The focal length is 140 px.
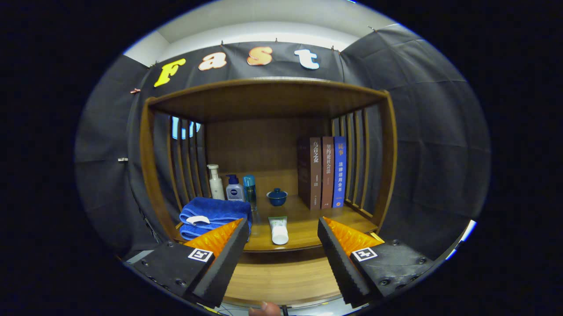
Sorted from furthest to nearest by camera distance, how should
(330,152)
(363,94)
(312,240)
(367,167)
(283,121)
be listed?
(283,121)
(330,152)
(367,167)
(312,240)
(363,94)

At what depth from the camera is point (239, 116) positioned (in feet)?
1.54

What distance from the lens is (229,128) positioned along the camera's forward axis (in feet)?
1.75

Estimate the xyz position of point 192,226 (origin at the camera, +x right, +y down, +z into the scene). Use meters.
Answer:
(-0.220, 0.171, 0.257)

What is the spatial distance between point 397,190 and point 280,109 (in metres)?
0.79

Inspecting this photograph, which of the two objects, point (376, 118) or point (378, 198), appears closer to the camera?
point (378, 198)

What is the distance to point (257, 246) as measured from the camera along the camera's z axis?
0.27m

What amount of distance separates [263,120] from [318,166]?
303 millimetres

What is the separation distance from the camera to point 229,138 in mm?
539

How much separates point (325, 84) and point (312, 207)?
1.307ft

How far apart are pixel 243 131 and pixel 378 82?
946 mm

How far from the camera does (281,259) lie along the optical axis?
0.31 metres

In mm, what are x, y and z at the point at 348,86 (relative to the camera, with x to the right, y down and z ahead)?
(120, -169, 218)

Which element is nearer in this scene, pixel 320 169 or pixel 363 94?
pixel 363 94

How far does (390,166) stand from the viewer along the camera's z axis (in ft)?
0.85

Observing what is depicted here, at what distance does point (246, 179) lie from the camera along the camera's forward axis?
1.399 feet

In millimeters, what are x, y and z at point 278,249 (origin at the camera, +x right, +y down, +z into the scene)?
(-15, 215, 260)

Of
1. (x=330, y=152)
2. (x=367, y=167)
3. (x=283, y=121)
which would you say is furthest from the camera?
(x=283, y=121)

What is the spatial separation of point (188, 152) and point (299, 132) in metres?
0.42

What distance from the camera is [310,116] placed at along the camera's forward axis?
52.1 cm

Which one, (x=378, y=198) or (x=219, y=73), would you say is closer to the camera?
(x=378, y=198)

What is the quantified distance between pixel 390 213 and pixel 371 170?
0.35 meters

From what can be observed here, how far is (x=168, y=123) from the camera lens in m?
0.28
